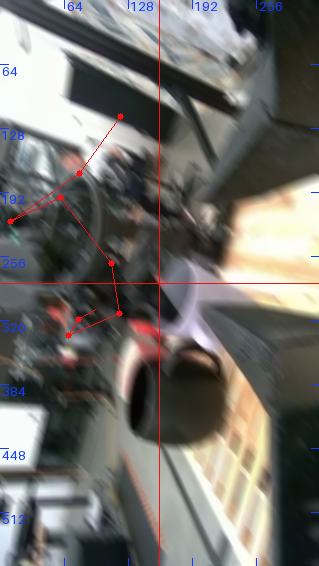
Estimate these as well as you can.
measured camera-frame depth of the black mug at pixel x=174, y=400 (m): 0.32
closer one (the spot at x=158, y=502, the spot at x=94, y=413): spot at x=158, y=502
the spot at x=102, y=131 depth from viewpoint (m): 5.29
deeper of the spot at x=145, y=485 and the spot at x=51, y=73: spot at x=51, y=73
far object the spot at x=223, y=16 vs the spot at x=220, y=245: spot at x=223, y=16
